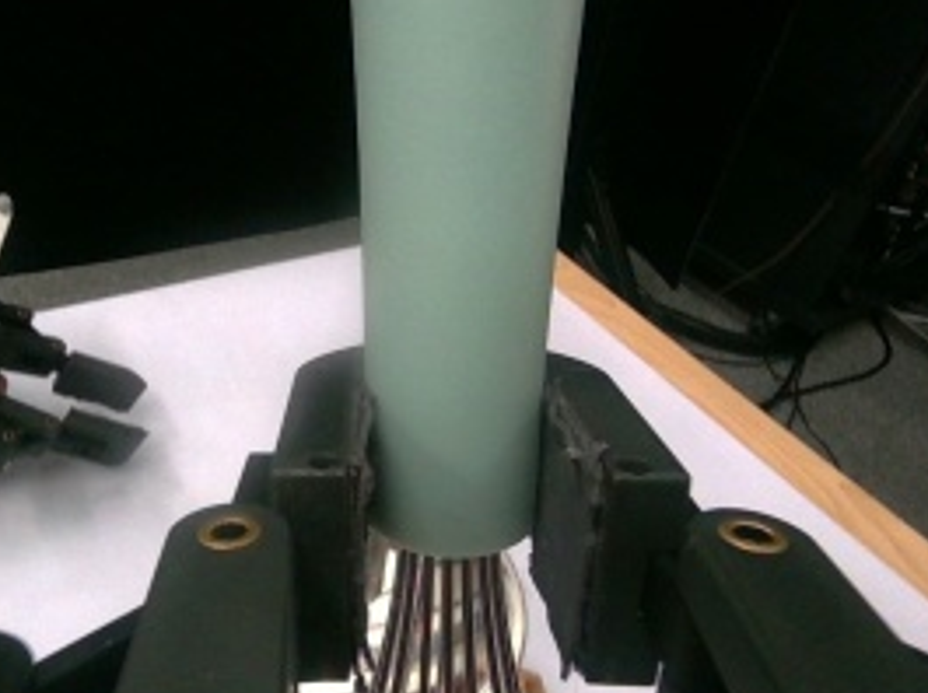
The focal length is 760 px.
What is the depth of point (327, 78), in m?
1.29
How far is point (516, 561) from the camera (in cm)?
36.4
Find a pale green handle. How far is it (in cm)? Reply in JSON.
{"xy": [467, 22], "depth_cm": 7.2}
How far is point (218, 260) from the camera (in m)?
1.44
